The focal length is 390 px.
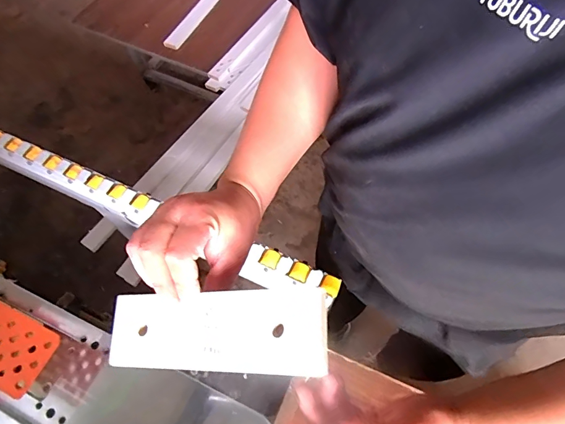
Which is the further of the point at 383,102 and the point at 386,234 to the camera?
the point at 386,234

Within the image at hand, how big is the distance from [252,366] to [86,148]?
1.839 metres

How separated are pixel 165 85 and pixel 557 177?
213.4 centimetres

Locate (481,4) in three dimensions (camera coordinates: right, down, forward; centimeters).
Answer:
(9.4, -9.9, 18.6)

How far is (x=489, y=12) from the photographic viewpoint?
7.29 inches

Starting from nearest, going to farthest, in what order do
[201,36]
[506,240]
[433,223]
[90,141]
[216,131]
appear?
[506,240]
[433,223]
[216,131]
[201,36]
[90,141]

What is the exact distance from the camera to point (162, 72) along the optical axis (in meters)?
1.920

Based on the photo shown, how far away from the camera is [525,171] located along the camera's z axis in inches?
8.30

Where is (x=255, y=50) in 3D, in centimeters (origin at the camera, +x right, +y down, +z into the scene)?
(-10.4, -62.5, 152.1)

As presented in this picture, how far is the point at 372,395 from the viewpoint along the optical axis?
501mm

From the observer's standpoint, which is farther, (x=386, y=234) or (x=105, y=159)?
(x=105, y=159)

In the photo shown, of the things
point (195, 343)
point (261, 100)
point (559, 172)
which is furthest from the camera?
point (261, 100)

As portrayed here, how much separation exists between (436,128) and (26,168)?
31.28 inches

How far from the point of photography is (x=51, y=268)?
1.710 meters

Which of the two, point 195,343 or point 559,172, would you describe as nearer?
point 559,172

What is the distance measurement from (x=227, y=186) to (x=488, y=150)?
23.7 centimetres

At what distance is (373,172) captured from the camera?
1.008 ft

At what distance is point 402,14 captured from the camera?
221 millimetres

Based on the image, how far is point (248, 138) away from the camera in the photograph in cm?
40.5

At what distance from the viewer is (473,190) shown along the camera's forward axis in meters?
0.242

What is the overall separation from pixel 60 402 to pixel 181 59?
144.7 centimetres

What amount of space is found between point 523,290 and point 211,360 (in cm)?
22.4

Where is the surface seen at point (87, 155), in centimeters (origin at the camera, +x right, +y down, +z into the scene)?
(-89.7, -26.0, 180.9)
